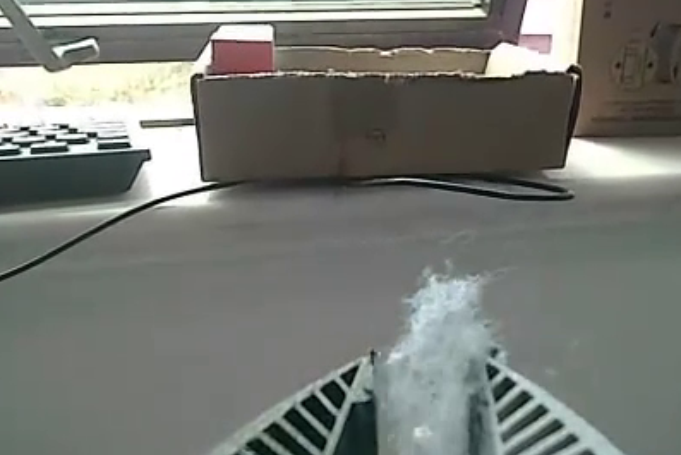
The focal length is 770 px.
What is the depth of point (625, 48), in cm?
45.0
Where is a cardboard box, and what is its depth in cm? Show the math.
Location: (342, 114)
Endpoints: (196, 115), (575, 107)
Apparent size = sqrt((575 - 196)**2 + (115 - 107)**2) = 379 px
True size ~ 17.6 cm
Depth = focal length * true size / apparent size = 770 * 17.6 / 379 = 35.8 cm
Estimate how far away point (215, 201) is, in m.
0.35
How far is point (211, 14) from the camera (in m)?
0.68
